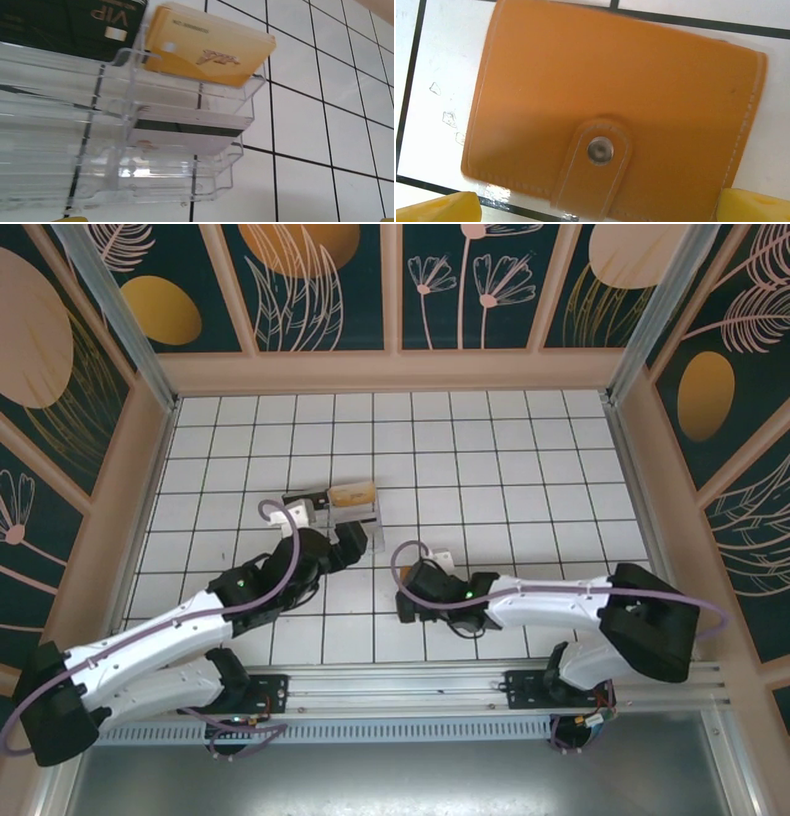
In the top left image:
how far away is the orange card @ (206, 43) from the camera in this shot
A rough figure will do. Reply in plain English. Maybe 20 cm.
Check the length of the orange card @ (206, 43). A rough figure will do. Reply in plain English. close to 9 cm
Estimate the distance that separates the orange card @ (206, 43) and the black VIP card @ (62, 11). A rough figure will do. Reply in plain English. They're about 9 cm apart.
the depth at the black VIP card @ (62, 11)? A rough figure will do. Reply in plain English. Close to 16 cm.
